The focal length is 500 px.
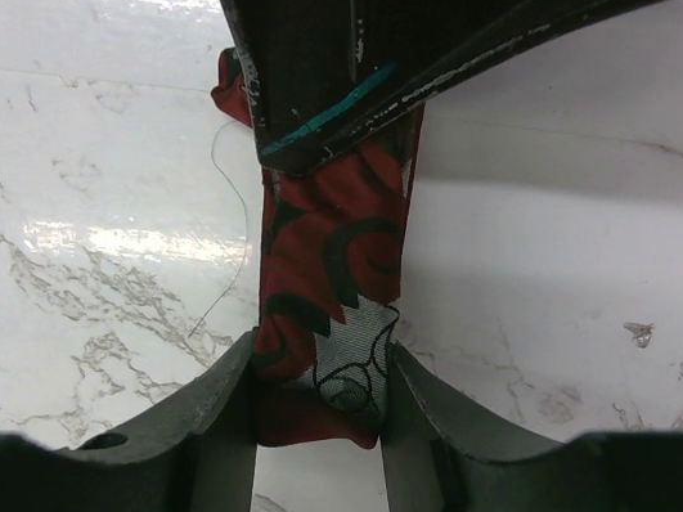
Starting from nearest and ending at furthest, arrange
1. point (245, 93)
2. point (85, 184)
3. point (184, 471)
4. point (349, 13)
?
point (184, 471), point (349, 13), point (245, 93), point (85, 184)

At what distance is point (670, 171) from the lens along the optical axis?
14.6cm

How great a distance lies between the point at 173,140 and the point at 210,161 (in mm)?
12

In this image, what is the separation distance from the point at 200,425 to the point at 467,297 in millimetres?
94

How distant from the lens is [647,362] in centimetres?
15.5

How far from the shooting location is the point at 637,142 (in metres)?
0.144

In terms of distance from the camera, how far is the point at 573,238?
0.487 ft

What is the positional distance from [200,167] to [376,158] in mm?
55

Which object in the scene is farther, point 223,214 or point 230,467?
point 223,214

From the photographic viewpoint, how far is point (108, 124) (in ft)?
0.465

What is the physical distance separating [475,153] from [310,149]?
53mm

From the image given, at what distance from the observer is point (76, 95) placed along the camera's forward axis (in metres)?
0.141

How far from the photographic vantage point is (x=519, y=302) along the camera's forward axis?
0.152m

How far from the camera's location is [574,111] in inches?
5.61

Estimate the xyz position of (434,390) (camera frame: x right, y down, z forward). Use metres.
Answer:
(0.018, 0.026, 0.099)

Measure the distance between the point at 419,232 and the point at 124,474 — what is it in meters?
0.114

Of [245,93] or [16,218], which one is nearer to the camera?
[245,93]

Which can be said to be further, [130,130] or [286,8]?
[130,130]

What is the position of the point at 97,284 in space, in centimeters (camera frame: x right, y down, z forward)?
(-7.4, 0.9, 15.0)

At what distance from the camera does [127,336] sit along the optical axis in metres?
0.153

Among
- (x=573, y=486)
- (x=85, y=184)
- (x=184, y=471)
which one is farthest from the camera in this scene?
(x=85, y=184)

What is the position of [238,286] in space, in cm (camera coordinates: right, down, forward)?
(-3.1, 0.9, 15.0)
